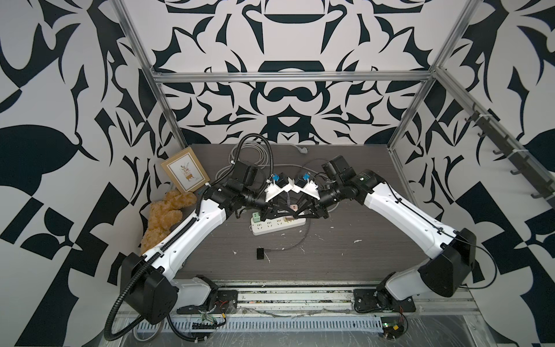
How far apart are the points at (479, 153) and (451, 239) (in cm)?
49.3
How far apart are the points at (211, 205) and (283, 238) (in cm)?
46.8
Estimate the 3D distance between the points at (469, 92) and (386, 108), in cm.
34.9
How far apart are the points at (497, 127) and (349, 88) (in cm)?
54.1
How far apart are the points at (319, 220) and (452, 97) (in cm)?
69.0
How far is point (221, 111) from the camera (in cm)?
109.4
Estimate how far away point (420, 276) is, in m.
0.484
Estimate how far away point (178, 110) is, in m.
1.086
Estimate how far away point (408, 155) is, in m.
1.125
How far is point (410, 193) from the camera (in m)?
1.092
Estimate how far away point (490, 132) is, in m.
0.656
